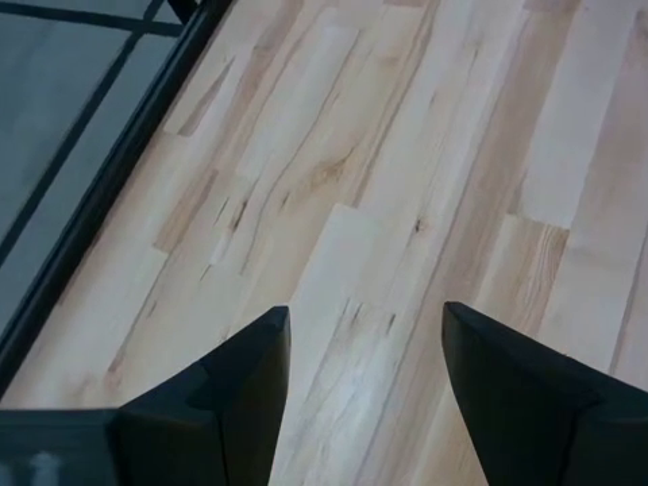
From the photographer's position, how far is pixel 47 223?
1665 millimetres

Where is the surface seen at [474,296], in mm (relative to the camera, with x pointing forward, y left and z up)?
(307, -106, -37)

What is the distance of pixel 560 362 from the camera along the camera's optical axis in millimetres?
73

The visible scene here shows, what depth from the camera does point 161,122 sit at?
0.46 meters

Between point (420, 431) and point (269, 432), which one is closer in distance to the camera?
point (269, 432)

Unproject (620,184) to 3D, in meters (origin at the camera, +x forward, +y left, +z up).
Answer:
(0.304, -0.207, 0.041)

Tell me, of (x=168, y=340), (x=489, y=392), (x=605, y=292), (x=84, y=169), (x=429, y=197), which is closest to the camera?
(x=489, y=392)

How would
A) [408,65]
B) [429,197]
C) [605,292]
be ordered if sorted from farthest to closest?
[408,65], [429,197], [605,292]

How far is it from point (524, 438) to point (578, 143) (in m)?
0.32

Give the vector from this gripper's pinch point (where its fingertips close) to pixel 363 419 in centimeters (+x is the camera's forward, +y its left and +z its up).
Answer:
(18.9, -1.7, -10.1)

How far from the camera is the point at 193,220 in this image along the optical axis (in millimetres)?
404

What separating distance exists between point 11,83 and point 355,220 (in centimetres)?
243.5

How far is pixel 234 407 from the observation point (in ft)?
0.21

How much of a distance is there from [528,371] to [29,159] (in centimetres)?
222.1

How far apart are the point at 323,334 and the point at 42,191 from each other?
1832 mm

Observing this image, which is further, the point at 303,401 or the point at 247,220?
the point at 247,220

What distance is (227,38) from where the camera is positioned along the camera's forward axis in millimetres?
481

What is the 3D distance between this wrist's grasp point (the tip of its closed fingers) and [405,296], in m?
0.22

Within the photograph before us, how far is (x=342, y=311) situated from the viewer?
33.1 cm

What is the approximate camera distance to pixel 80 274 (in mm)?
421

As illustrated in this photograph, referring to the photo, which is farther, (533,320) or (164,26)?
(164,26)

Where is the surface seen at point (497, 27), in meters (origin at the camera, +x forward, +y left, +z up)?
(0.383, -0.152, 0.189)

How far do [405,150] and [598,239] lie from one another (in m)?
0.16

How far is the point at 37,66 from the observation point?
2080 mm

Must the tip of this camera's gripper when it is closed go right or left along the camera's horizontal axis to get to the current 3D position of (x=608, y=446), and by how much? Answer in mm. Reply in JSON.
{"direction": "right", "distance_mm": 24}

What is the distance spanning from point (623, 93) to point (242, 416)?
0.38 m

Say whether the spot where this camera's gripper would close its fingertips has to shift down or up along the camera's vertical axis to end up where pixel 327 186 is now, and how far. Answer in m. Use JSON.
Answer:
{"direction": "up", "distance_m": 0.068}
